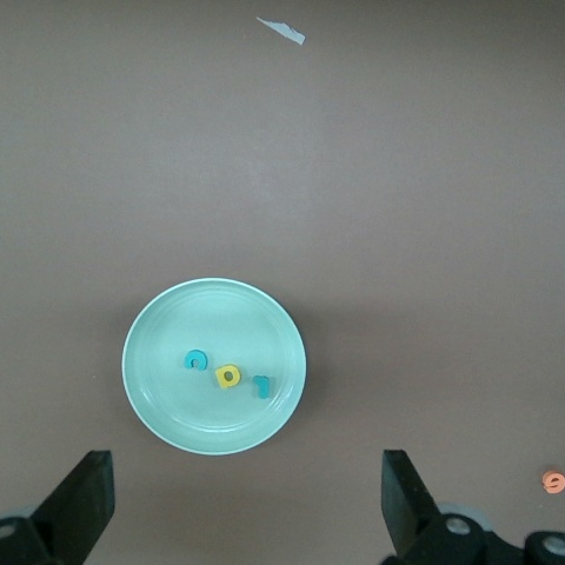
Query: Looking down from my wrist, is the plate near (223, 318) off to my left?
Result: Yes
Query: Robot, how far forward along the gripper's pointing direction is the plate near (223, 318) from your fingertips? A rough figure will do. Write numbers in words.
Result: Thirty-four centimetres
